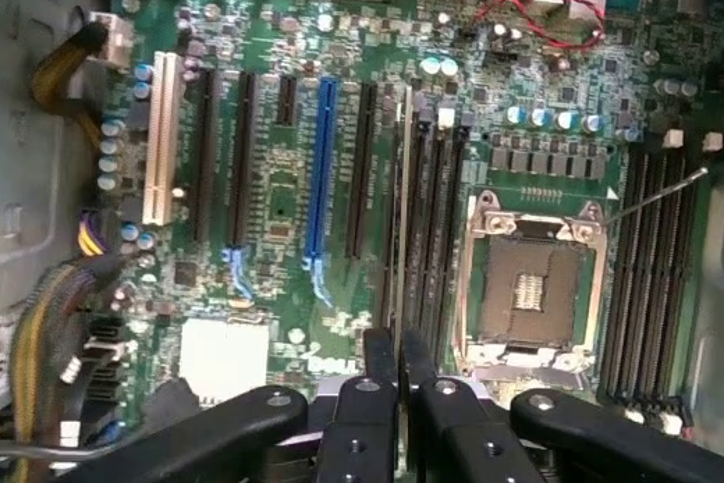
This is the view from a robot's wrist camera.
the cpu socket @ 531,287 grasp width (mm): 76
